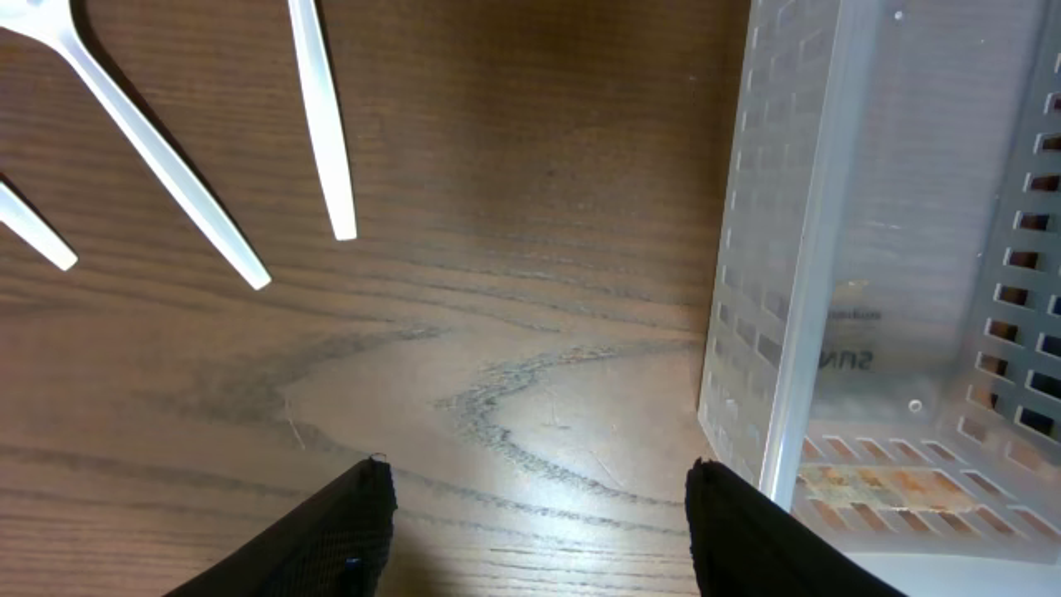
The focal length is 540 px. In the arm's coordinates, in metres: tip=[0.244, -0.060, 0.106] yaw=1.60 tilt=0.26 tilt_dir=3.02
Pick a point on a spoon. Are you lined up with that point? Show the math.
Spoon: pixel (20, 216)
Spot straight below the gripper: (521, 326)
Error right in the picture ≈ -0.185 m
Error up in the picture ≈ 0.042 m
Picture right, in the arm's axes = (cos(yaw), sin(yaw)) = (cos(1.60), sin(1.60)) = (-0.029, 1.000)
Picture up, in the arm's axes = (-sin(yaw), cos(yaw)) = (-1.000, -0.029)
Move = error right · picture right + error up · picture up = -0.185 · (-0.029, 1.000) + 0.042 · (-1.000, -0.029) = (-0.037, -0.186) m
New position = tip + move = (0.244, -0.060) + (-0.037, -0.186) = (0.207, -0.246) m
Distance to move = √((-0.037)² + (-0.186)²) = 0.190 m
Lined up (within 0.02 m)? 0.190 ≥ 0.02, so no
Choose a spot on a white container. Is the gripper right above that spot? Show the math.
White container: pixel (882, 388)
Spot straight below the gripper: (521, 326)
Error right in the picture ≈ 0.149 m
Error up in the picture ≈ -0.026 m
Picture right, in the arm's axes = (cos(yaw), sin(yaw)) = (cos(1.60), sin(1.60)) = (-0.029, 1.000)
Picture up, in the arm's axes = (-sin(yaw), cos(yaw)) = (-1.000, -0.029)
Move = error right · picture right + error up · picture up = 0.149 · (-0.029, 1.000) + (-0.026) · (-1.000, -0.029) = (0.022, 0.150) m
New position = tip + move = (0.244, -0.060) + (0.022, 0.150) = (0.266, 0.090) m
Distance to move = √(0.022² + 0.150²) = 0.152 m
Lined up (within 0.02 m)? 0.152 ≥ 0.02, so no
